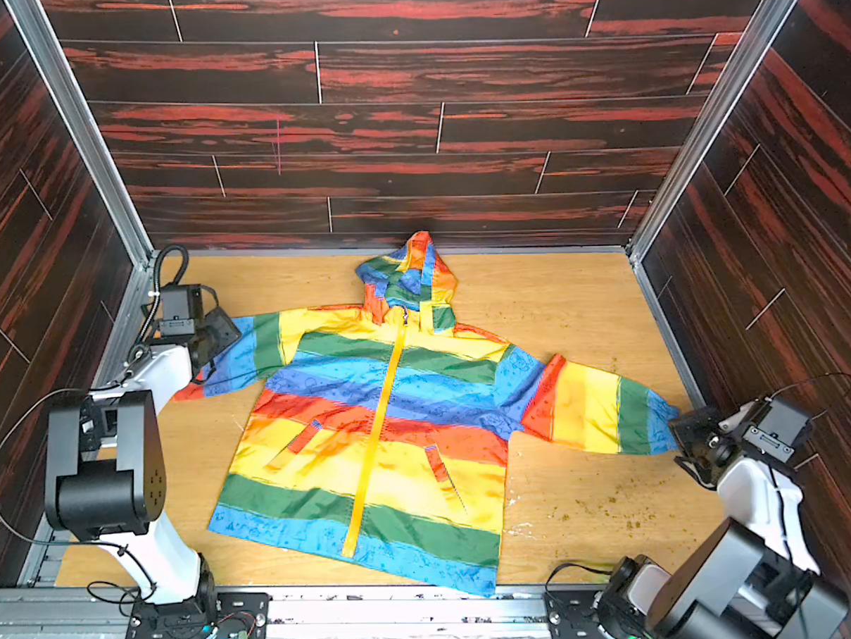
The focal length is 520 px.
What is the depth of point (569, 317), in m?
1.115
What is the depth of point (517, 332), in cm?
108.4
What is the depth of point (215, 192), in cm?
111.4
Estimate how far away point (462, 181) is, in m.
1.082
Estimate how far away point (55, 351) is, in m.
0.936
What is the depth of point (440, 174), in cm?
105.8
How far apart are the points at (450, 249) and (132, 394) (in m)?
0.880
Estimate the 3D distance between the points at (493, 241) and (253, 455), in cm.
72.6
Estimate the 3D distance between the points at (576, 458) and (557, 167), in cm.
57.7
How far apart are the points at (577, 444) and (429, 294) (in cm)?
40.8
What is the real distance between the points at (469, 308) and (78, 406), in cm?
80.4
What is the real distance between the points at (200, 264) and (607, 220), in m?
0.956
